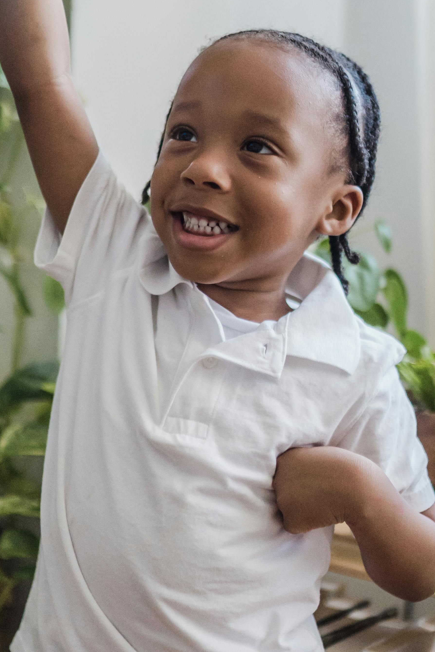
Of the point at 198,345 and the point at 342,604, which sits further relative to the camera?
the point at 342,604

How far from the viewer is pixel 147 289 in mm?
958

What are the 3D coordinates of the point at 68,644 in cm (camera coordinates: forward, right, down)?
(91, -11, 24)

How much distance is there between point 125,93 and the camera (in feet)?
4.67

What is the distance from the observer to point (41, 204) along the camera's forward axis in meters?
1.43

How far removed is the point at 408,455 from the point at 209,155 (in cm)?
29

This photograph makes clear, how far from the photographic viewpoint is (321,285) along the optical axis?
1.00 metres

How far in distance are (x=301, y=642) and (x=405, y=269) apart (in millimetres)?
783

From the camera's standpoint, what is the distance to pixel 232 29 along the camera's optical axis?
60.4 inches

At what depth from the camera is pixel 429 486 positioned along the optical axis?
99cm

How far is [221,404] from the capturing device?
91 centimetres

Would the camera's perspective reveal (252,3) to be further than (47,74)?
Yes

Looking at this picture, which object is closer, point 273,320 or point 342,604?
point 273,320

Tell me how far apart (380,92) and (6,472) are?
2.32 ft

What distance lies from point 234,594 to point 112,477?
124 mm

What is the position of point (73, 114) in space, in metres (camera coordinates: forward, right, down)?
(1.00, -0.12, -0.17)

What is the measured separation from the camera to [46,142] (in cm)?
100

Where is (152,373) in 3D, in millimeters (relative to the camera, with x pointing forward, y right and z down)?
(918, -48, 35)

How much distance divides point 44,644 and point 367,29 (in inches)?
40.6

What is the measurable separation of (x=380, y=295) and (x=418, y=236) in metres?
0.09

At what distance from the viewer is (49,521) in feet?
3.09
